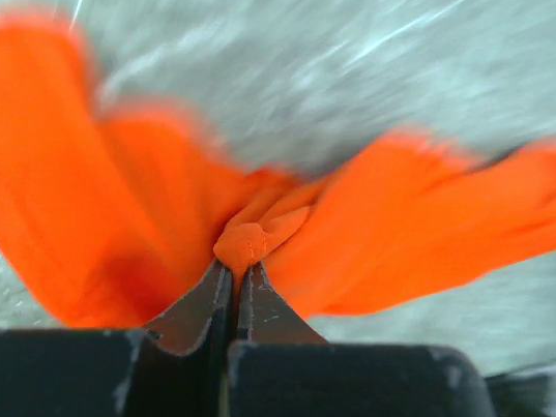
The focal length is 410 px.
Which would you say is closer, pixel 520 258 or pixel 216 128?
pixel 216 128

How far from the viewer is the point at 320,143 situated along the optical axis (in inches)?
12.80

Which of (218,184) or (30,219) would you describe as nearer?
(30,219)

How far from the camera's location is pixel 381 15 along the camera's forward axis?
1.084 ft

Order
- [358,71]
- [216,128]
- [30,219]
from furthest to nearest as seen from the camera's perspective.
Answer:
[358,71] > [216,128] > [30,219]

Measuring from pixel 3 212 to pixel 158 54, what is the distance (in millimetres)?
134

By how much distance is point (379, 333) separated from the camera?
0.398 meters

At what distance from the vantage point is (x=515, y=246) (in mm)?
429

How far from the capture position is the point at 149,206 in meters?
0.261

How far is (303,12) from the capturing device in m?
0.298

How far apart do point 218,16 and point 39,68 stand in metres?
0.117

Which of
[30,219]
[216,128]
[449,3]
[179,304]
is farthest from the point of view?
[449,3]

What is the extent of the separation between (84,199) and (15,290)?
0.234ft

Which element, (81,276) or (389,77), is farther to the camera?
(389,77)

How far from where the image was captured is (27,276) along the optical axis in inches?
9.36

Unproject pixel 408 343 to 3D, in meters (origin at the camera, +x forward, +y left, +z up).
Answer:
(0.034, -0.011, -0.011)

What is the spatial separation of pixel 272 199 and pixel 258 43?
4.36 inches

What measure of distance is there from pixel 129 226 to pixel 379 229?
7.76 inches

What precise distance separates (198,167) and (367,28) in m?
0.177

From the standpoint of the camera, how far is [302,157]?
32.0 cm

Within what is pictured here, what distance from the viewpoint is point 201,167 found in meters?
0.278

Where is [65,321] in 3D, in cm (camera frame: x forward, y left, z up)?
(24.9, 13.5, -7.2)

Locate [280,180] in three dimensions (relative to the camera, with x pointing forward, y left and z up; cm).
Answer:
(31.1, -0.1, 2.1)
